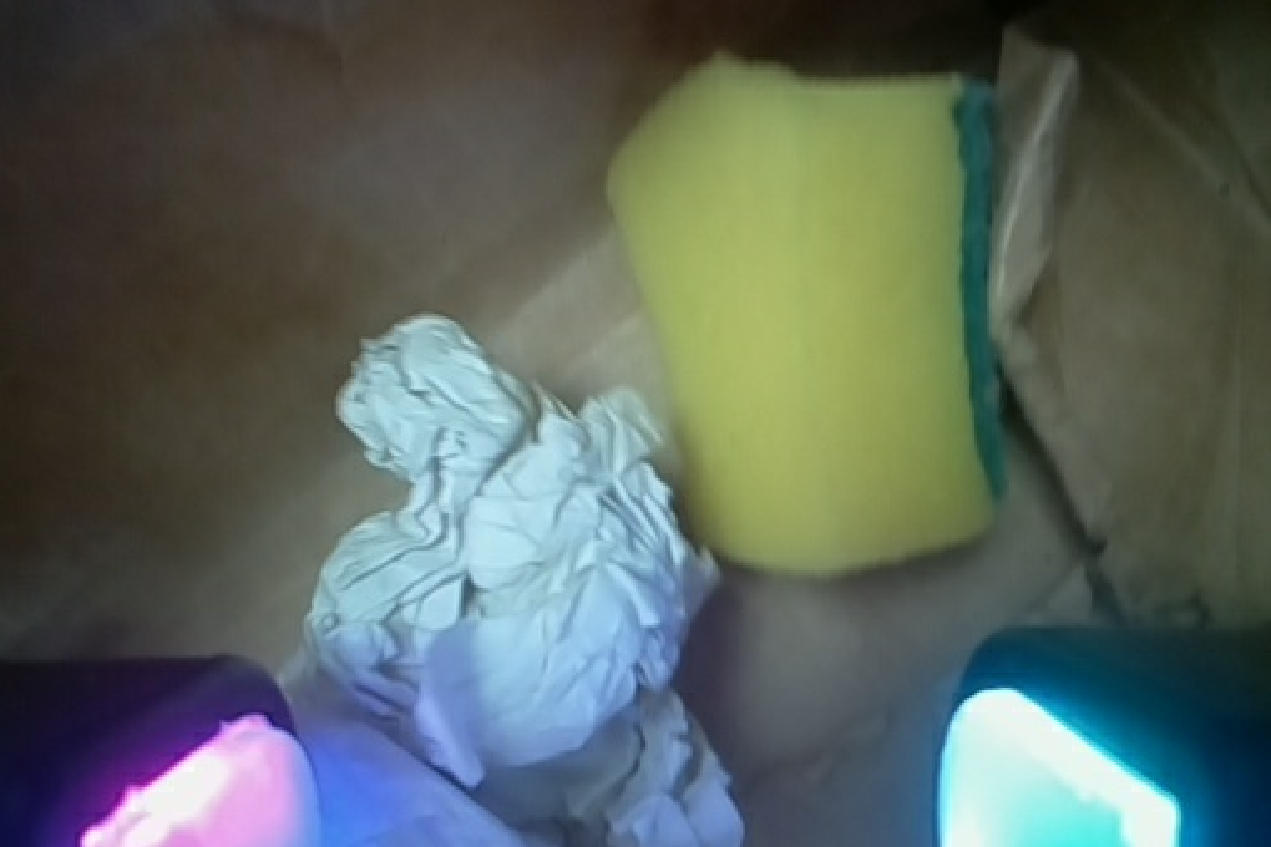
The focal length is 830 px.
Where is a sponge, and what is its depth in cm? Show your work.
Position in the image: (801, 220)
Opposite edges: (796, 75), (813, 573)
Size in the image = sqrt((813 - 796)^2 + (573 - 75)^2) = 498 px
Physical size ≈ 5.0 cm
Depth = focal length * physical size / size in the image = 830 * 5.0 / 498 = 8.3 cm
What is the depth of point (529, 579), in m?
0.07
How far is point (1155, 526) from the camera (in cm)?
9.6
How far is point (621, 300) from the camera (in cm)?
11.5
